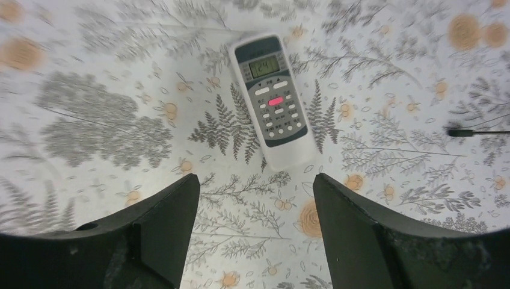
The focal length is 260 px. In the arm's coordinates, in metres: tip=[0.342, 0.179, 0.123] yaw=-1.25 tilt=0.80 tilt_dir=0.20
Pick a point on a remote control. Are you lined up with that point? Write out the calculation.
Remote control: pixel (264, 75)
Going straight down, the gripper lands at: (242, 155)
Offset right in the image ≈ 0.021 m
Offset up in the image ≈ 0.078 m
Image right, in the arm's axes = (cos(yaw), sin(yaw)) = (cos(-1.25), sin(-1.25)) = (0.315, -0.949)
Image up, in the arm's axes = (-sin(yaw), cos(yaw)) = (0.949, 0.315)
Move = offset right · image right + offset up · image up = 0.021 · (0.315, -0.949) + 0.078 · (0.949, 0.315) = (0.081, 0.005) m
New position = tip + move = (0.342, 0.179) + (0.081, 0.005) = (0.423, 0.184) m
Length of the move = √(0.081² + 0.005²) = 0.081 m
Lined up (within 0.02 m)? 0.081 ≥ 0.02, so no
